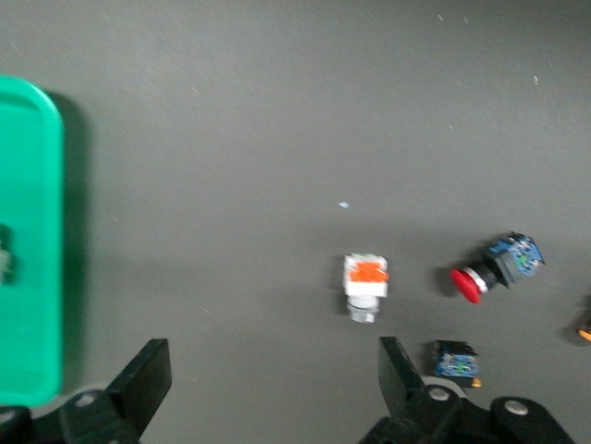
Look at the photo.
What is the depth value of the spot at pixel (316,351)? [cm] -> about 39 cm
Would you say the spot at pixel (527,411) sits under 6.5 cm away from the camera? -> no
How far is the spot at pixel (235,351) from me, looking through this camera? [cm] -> about 39 cm
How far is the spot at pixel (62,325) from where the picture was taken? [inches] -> about 15 in
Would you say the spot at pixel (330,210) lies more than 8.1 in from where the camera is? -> yes
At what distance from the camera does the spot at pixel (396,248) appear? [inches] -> about 14 in
